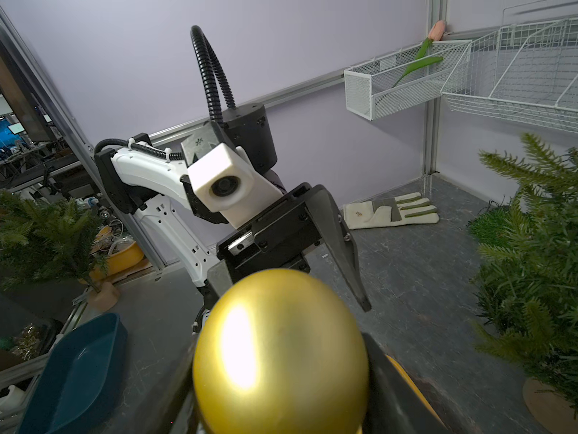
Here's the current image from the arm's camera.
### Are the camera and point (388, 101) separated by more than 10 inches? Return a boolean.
true

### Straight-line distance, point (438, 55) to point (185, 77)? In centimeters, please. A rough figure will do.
The distance is about 67 centimeters.

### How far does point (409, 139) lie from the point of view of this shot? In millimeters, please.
838 millimeters.

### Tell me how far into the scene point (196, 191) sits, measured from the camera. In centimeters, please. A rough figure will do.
15 centimeters or so.

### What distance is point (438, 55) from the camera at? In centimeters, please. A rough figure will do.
Roughly 67 centimeters.

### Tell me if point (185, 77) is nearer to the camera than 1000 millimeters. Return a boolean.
true

